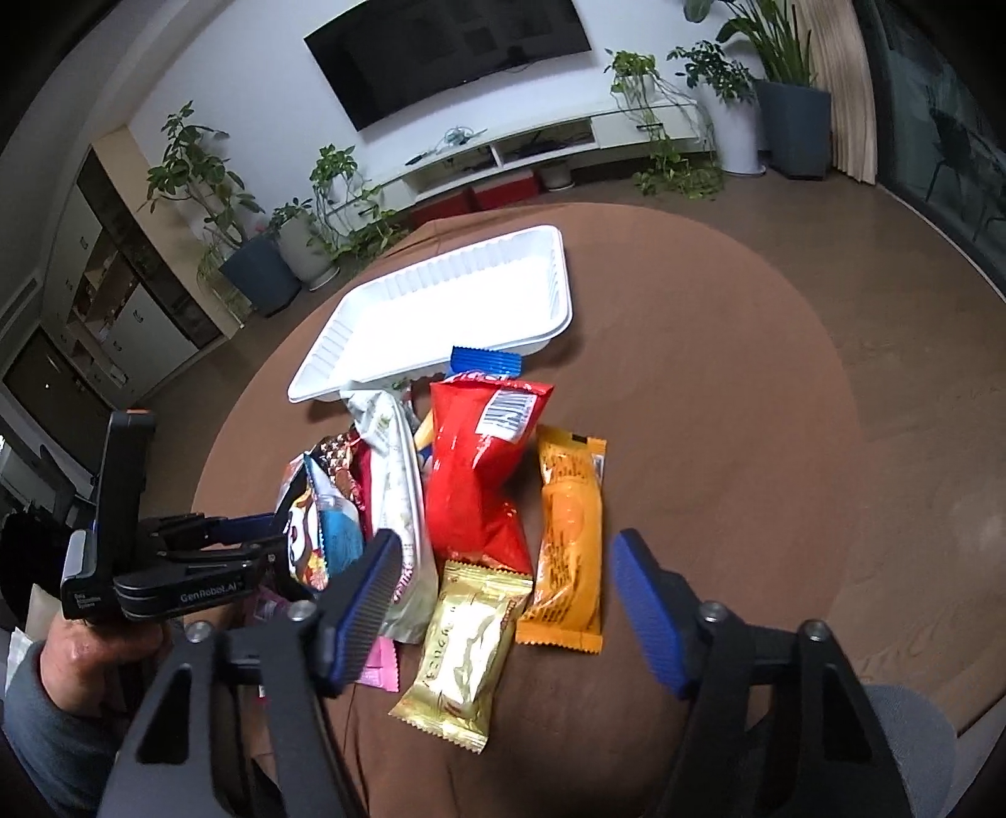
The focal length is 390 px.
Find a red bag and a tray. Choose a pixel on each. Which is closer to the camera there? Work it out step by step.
Red bag: pixel (479, 467), depth ≈ 18.2 cm
Tray: pixel (440, 309), depth ≈ 36.1 cm
Compare the depths: 18.2 < 36.1
Answer: red bag
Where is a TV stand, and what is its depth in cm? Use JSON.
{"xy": [536, 150], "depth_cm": 154.3}
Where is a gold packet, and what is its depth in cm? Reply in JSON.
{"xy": [469, 649], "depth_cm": 15.6}
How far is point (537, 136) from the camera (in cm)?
153.4
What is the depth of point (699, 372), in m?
0.21
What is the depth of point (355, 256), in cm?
198.8
